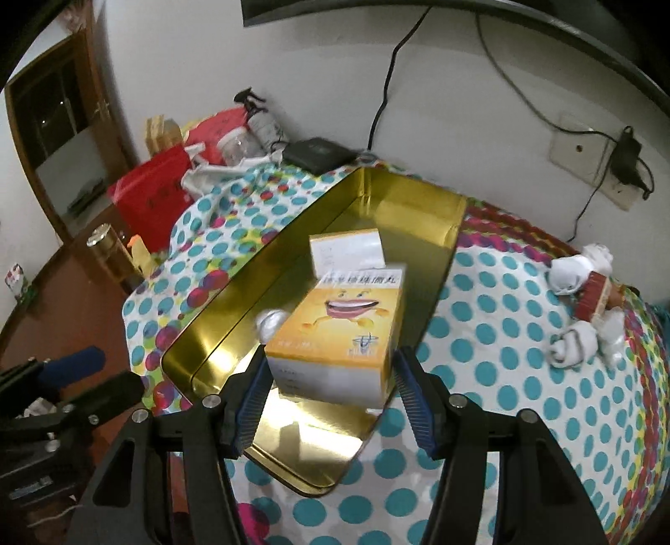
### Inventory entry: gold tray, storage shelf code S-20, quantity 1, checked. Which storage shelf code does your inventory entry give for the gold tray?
S-20

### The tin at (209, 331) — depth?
about 0.205 m

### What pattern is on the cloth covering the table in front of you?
Colourful polka dots

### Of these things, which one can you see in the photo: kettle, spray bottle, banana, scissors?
Bottle

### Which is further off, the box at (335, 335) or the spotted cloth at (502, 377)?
the spotted cloth

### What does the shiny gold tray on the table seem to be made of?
Metal

